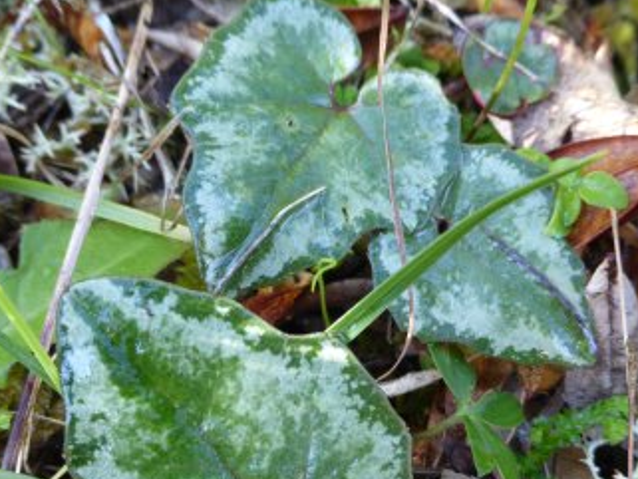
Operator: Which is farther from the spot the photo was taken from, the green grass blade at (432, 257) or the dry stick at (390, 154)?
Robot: Looks like the dry stick.
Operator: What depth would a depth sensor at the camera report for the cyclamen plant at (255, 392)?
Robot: I'd estimate 18.2 cm.
